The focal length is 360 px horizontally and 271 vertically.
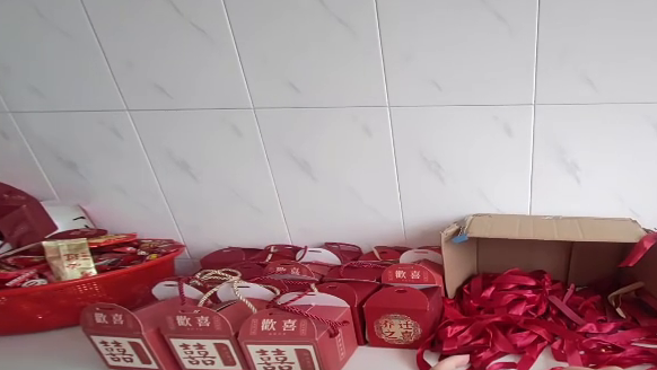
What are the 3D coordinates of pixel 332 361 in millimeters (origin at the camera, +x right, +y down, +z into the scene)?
(-10, 291, 449)

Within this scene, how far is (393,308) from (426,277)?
0.09 metres

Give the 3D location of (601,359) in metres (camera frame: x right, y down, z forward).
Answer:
(0.324, 0.291, 0.329)

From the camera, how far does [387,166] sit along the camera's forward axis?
0.73 metres

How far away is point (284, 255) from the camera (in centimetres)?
78.4

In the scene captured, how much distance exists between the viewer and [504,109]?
1.976 feet

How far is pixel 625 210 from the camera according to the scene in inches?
20.34

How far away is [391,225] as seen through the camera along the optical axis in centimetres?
75.3

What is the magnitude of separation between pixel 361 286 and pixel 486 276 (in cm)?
22.5

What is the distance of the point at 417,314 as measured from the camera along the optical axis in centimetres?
46.0

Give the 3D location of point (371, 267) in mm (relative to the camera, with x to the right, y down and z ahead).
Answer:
(58, 178, 617)

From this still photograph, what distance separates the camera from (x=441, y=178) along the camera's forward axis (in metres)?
0.69

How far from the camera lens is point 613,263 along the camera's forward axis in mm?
529

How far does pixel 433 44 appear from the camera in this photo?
639mm
